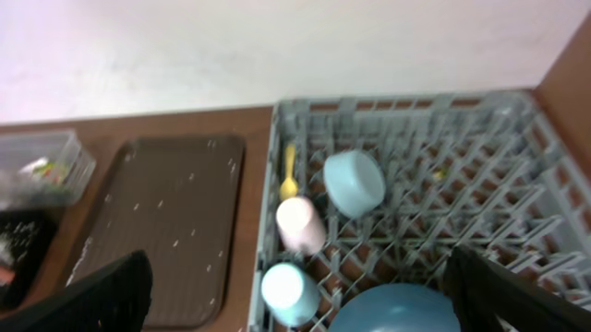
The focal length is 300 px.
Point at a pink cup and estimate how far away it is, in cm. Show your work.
Position in the image: (302, 231)
Edge pixels: (281, 236), (319, 217)
Apparent size = √((319 − 281)² + (236 − 217)²) = 42 px
Actual size ≈ 6.4 cm
Depth = focal length × actual size / apparent size = 300 × 6.4 / 42 = 45.7 cm
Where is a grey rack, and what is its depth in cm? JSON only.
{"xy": [489, 192], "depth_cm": 53.6}
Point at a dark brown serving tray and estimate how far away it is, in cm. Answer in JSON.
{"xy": [164, 207], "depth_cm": 59.8}
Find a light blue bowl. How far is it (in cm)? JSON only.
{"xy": [397, 307], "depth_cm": 35.8}
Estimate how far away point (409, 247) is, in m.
0.490
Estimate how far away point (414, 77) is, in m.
0.689
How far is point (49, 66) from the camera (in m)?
0.663
